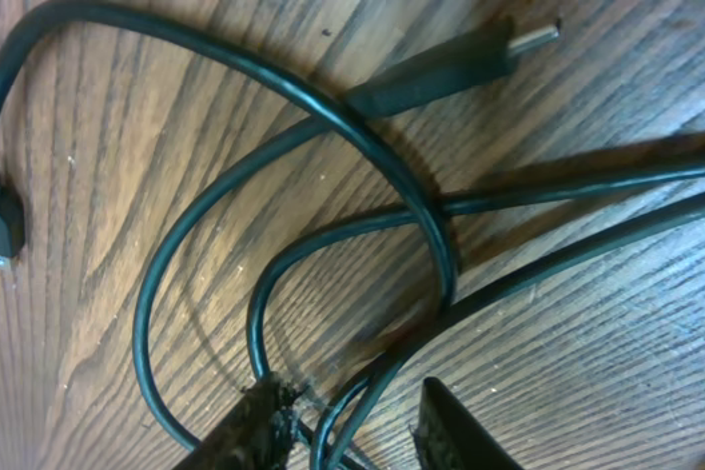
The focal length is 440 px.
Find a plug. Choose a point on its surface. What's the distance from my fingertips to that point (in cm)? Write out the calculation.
Where the fingertips would meet: at (360, 397), depth ≈ 9.5 cm
Plug: at (476, 59), depth ≈ 6.7 cm
Ahead = object depth - fingertip depth = 6.7 - 9.5 = -2.8 cm
Right of the fingertips ≈ 1.8 cm
Down from the fingertips ≈ -6.2 cm
Straight-line distance = sqrt(ahead^2 + right^2 + down^2) = sqrt((-2.8)^2 + 1.8^2 + (-6.2)^2) = 7.0 cm
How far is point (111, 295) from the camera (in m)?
0.15
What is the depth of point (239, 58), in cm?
8.3
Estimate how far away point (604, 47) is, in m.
0.07
